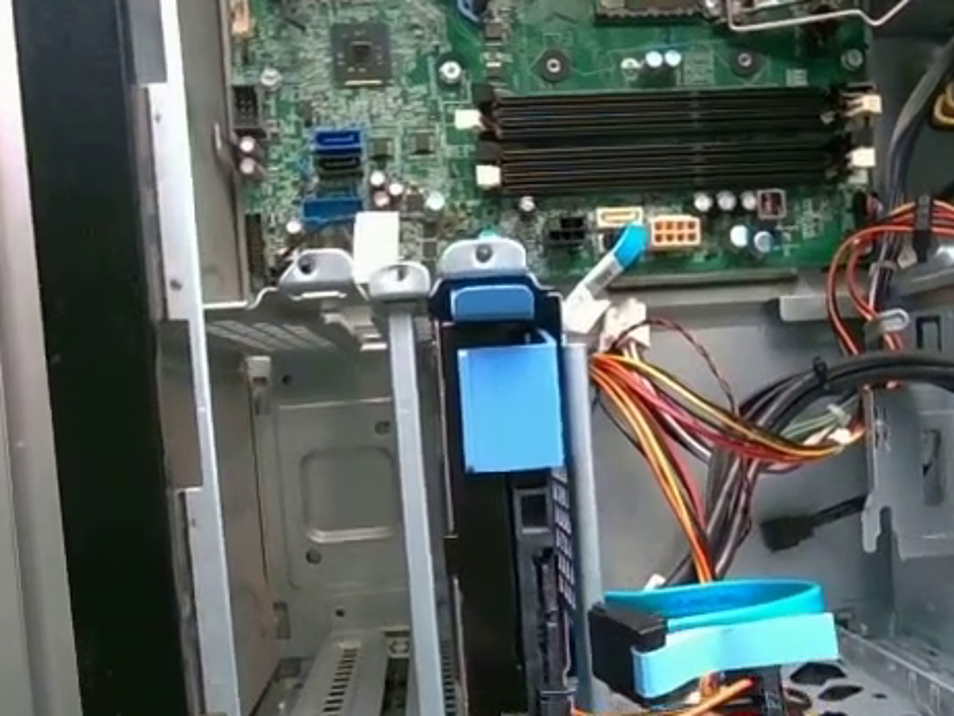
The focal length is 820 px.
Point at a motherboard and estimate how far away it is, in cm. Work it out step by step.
Position in the image: (543, 85)
Edges: (232, 104), (847, 104)
Size in pixels = 847 - 232 = 615 px
True size ≈ 22.7 cm
Depth = focal length × true size / size in pixels = 820 × 22.7 / 615 = 30.3 cm
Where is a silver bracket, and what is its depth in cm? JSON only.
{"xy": [754, 9], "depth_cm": 30.5}
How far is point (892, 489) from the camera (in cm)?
28.4
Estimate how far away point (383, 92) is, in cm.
30.2
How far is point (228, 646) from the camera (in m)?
0.16
